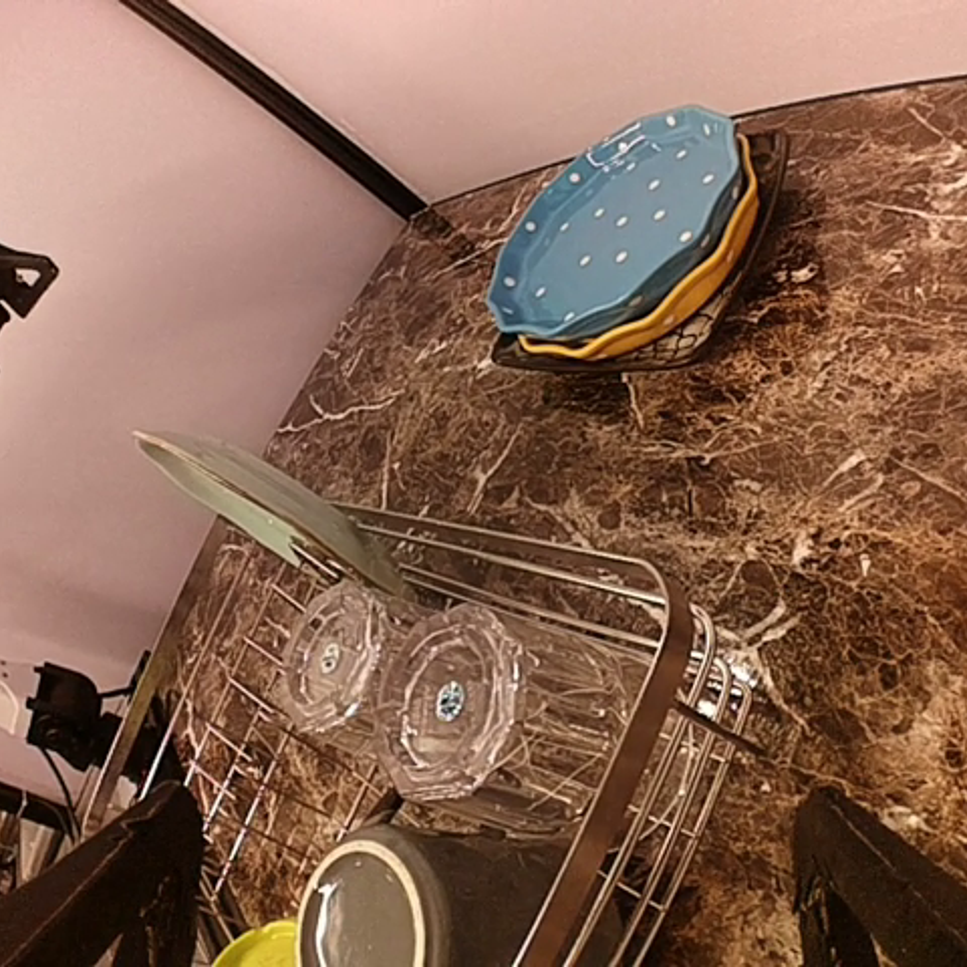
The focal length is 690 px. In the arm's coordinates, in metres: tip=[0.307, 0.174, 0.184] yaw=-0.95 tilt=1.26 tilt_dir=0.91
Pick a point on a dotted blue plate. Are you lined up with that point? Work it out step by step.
Dotted blue plate: pixel (621, 226)
Spot straight below the gripper: (839, 877)
Gap right in the image ≈ -0.011 m
Gap up in the image ≈ 0.366 m
Image right, in the arm's axes = (cos(yaw), sin(yaw)) = (cos(-0.95), sin(-0.95)) = (0.582, -0.813)
Image up, in the arm's axes = (-sin(yaw), cos(yaw)) = (0.813, 0.582)
Move = gap right × image right + gap up × image up = -0.011 × (0.582, -0.813) + 0.366 × (0.813, 0.582) = (0.291, 0.222) m
New position = tip + move = (0.307, 0.174) + (0.291, 0.222) = (0.598, 0.396) m
Distance to move = √(0.291² + 0.222²) = 0.366 m
Lined up (within 0.02 m)? 0.366 ≥ 0.02, so no
